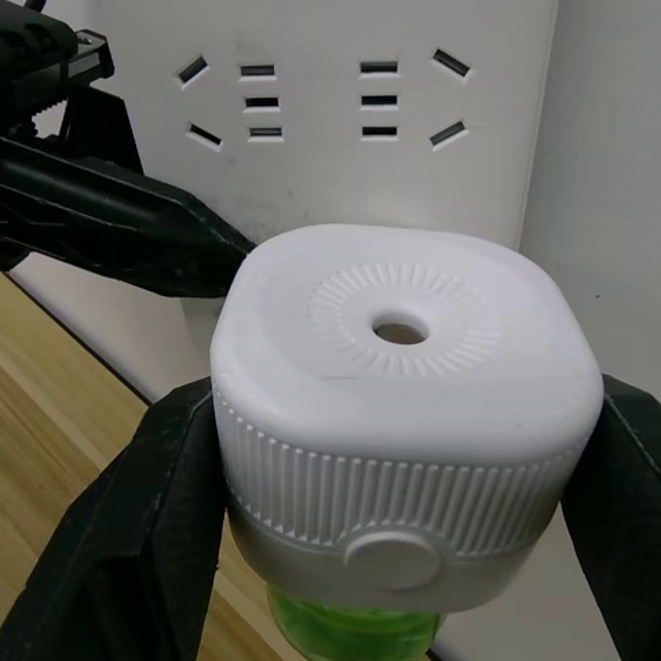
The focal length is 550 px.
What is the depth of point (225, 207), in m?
0.121
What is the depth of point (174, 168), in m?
0.119
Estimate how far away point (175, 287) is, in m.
0.125
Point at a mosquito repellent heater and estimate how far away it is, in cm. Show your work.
Location: (404, 413)
Endpoints: (214, 409), (592, 430)
Span in the image = sqrt((592 - 214)^2 + (430 - 409)^2) = 379 px
Physical span: about 5.0 cm
Distance = focal length * physical span / span in the image = 550 * 5.0 / 379 = 7.3 cm
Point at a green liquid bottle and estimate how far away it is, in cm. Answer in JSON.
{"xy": [347, 636], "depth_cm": 10.2}
